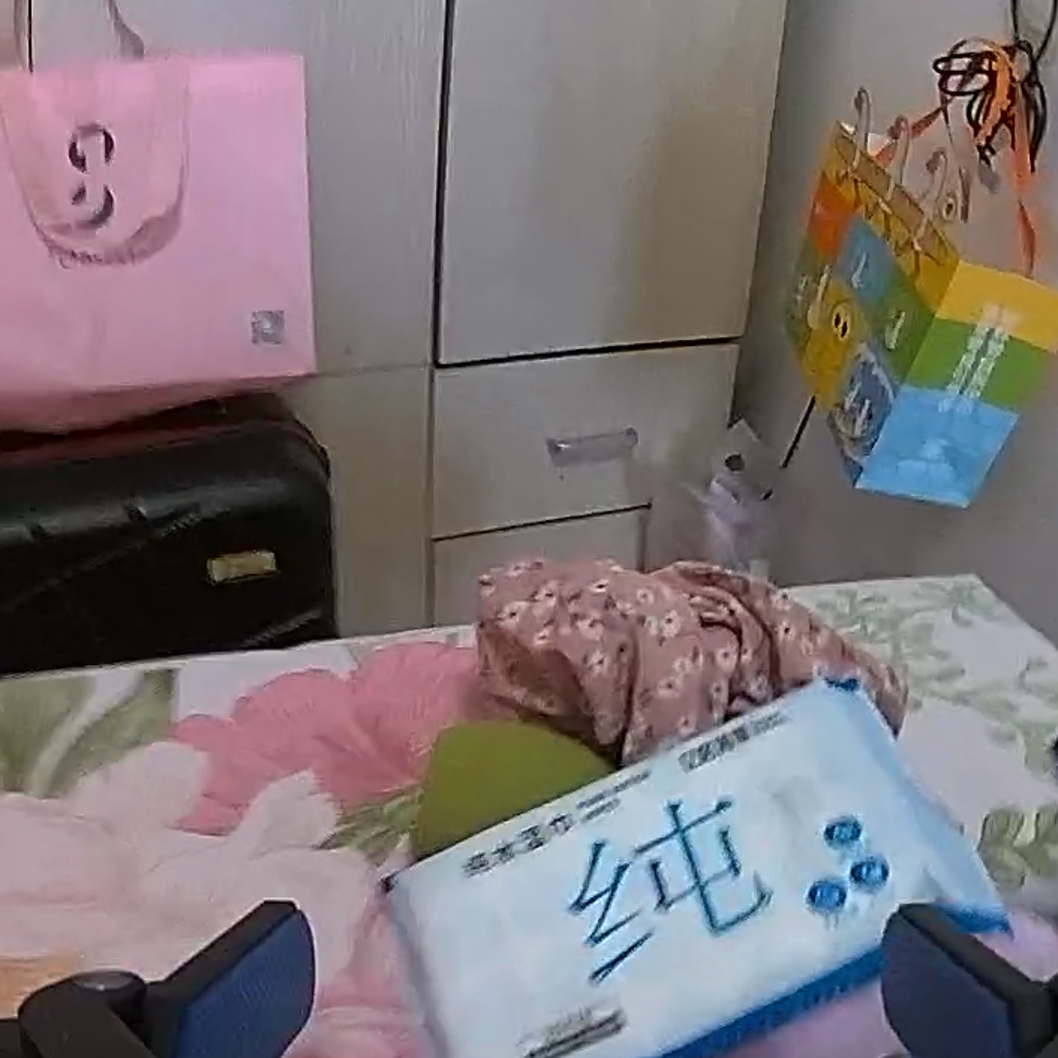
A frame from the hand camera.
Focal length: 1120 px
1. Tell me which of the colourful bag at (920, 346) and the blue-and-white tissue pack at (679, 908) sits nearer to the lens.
the blue-and-white tissue pack
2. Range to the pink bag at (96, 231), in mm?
approx. 685 mm
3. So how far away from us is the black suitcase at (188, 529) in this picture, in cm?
approx. 72.7 cm
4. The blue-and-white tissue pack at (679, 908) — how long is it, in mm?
approx. 117 mm
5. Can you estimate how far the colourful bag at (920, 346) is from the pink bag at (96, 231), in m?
approx. 0.571 m
